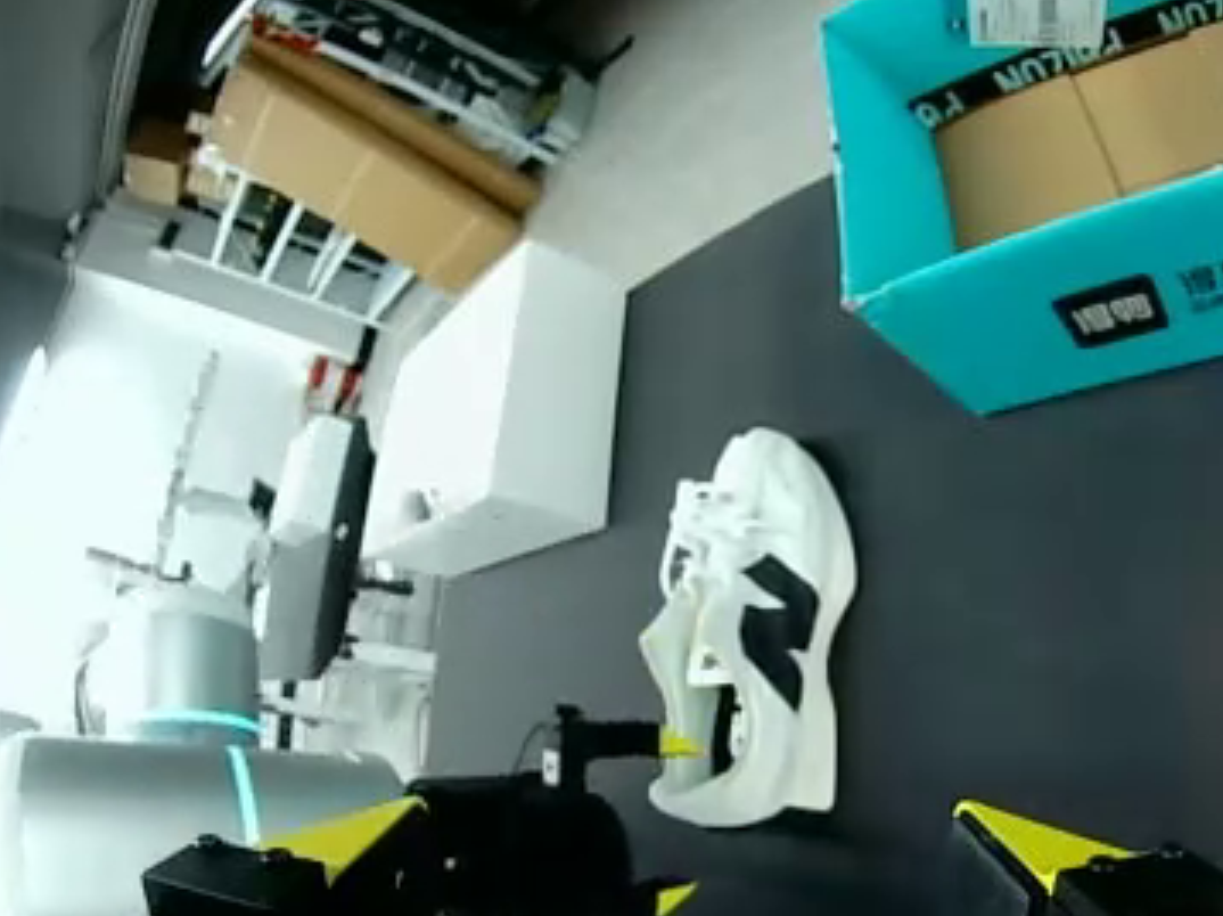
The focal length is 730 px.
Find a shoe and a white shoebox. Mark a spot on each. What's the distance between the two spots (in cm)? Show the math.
Shoe: at (763, 558), depth ≈ 48.6 cm
White shoebox: at (497, 446), depth ≈ 65.8 cm
Gap in the image plane ≈ 25.5 cm
Depth gap = 65.8 - 48.6 = 17.2 cm
Total distance = √(gap in the image plane² + depth gap²) = √(25.5² + 17.2²) = 30.8 cm
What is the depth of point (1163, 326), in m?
0.317
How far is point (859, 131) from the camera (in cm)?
41.4
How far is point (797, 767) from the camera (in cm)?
45.9
